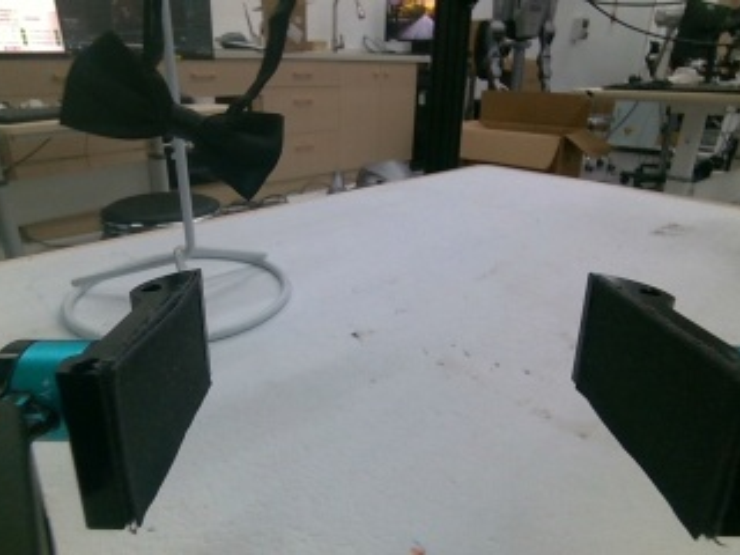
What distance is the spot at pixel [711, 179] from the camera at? 227.0cm
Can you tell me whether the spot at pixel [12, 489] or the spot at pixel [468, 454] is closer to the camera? The spot at pixel [12, 489]
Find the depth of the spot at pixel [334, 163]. 340.5cm
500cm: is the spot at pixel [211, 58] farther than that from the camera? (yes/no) No
